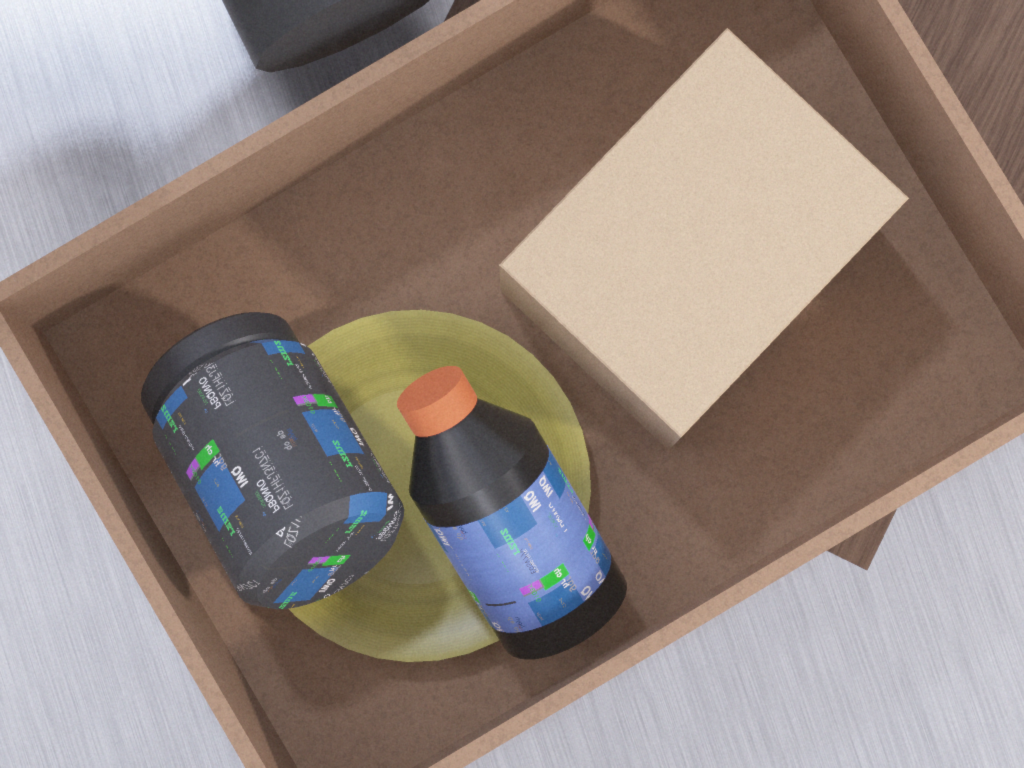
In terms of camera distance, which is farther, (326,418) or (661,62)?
(661,62)

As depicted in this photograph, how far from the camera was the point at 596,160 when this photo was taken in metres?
1.27

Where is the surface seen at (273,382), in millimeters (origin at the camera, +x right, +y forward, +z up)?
(-97, 1171, 1)

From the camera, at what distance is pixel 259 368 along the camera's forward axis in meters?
1.17

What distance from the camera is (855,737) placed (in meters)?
1.25

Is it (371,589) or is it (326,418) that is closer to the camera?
(326,418)

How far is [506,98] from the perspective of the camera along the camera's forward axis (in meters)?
1.27

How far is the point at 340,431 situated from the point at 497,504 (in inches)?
2.83

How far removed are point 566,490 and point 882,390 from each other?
0.551 ft

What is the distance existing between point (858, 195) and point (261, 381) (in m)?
0.26

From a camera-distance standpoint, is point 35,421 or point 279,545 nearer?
point 279,545

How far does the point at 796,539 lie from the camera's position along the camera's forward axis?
1241 mm

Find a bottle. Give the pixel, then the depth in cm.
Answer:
(507, 518), 115.8 cm

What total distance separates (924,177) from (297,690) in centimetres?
35.3

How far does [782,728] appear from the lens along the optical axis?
1254 mm

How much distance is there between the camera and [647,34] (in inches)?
50.17

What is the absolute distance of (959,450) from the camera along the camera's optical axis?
3.757ft

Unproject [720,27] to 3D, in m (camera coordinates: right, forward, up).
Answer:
(0.092, 1.275, 0.158)
